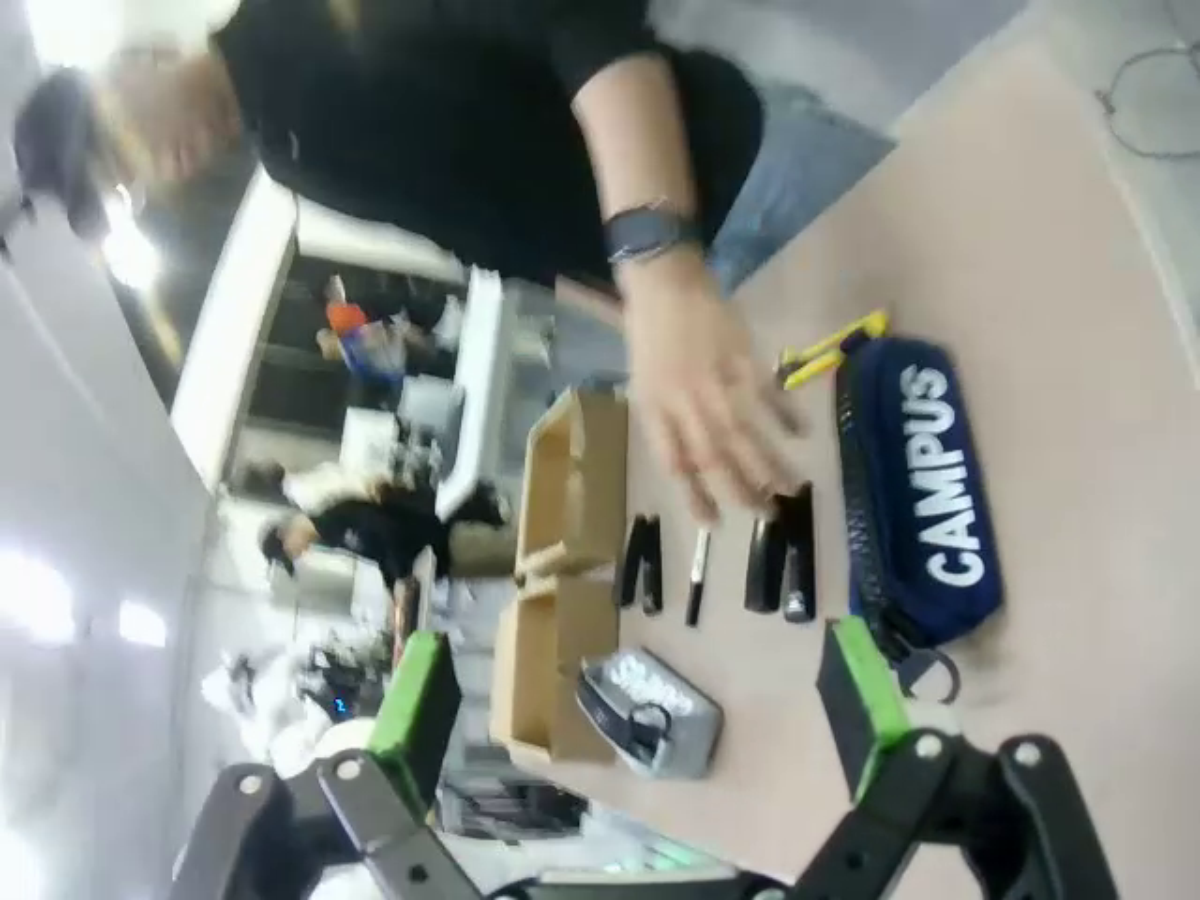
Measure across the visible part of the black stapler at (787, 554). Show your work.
Actual size ≈ 5.4 cm
Edge pixels: (749, 554), (814, 554)
Size in the image = 814 − 749 = 65 px
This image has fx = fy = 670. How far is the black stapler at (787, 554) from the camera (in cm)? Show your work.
Depth = focal length × actual size / size in the image = 670 × 5.4 / 65 = 55.7 cm
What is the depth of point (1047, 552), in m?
0.338
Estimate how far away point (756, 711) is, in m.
0.569
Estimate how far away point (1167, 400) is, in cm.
27.3
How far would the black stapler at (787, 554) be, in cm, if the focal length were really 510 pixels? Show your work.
Depth = focal length × actual size / size in the image = 510 × 5.4 / 65 = 42.4 cm
